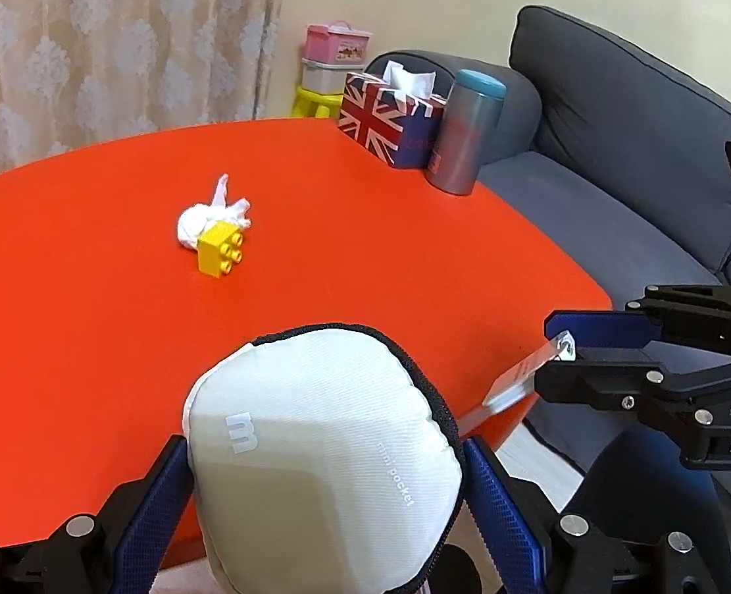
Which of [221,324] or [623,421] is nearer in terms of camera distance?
[221,324]

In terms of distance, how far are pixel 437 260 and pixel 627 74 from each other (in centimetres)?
89.8

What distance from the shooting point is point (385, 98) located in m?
0.492

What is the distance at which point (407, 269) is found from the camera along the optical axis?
1.164 ft

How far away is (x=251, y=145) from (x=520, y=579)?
536 millimetres

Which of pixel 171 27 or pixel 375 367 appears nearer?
pixel 375 367

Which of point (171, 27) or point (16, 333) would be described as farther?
point (171, 27)

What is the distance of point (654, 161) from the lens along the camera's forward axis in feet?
2.617

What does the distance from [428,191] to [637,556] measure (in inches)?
18.47

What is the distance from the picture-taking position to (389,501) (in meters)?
0.095

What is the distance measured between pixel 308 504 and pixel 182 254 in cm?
26.9

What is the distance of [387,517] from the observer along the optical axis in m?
0.093

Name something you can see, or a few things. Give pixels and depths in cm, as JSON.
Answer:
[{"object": "cream zipped fabric pouch", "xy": [324, 473], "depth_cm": 9.7}]

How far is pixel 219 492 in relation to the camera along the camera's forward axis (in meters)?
0.089

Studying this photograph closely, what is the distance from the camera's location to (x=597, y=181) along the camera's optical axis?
923 millimetres

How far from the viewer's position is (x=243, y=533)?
0.084 meters

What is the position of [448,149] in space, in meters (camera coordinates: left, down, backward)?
(-0.105, -0.184, -0.474)

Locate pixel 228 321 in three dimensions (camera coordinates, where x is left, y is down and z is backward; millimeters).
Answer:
(93, 15, -264)
